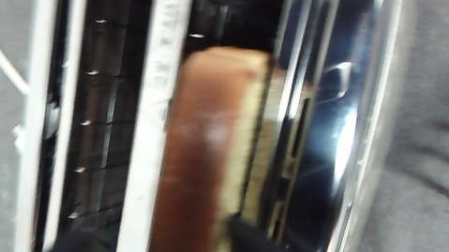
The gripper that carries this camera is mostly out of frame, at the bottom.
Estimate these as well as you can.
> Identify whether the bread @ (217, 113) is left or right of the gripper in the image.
right
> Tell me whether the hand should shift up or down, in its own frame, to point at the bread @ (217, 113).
Shift up.
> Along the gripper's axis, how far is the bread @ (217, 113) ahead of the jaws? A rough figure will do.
0.02 m ahead.
